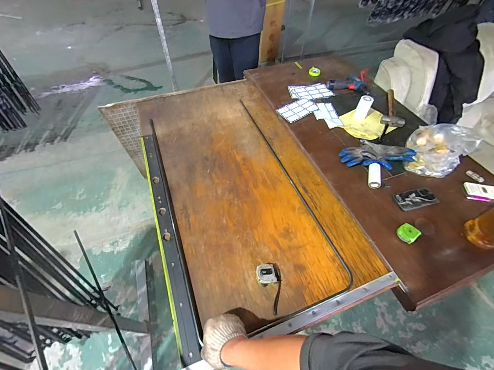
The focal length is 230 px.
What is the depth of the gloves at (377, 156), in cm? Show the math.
Edge pixels: (339, 153), (414, 159)
Real size ≈ 32.0 cm
Size in the image = √((414 - 339)² + (159 - 153)²) = 75 px
Depth = focal length · real size / size in the image = 230 · 32.0 / 75 = 98.1 cm
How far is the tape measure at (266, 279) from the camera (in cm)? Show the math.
Edge pixels: (263, 263), (276, 315)
Real size ≈ 15.3 cm
Size in the image = √((276 - 263)² + (315 - 263)²) = 54 px
Depth = focal length · real size / size in the image = 230 · 15.3 / 54 = 65.2 cm
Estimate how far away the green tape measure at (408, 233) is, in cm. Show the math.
Edge pixels: (400, 225), (415, 240)
Real size ≈ 7.1 cm
Size in the image = √((415 - 400)² + (240 - 225)²) = 21 px
Depth = focal length · real size / size in the image = 230 · 7.1 / 21 = 77.8 cm
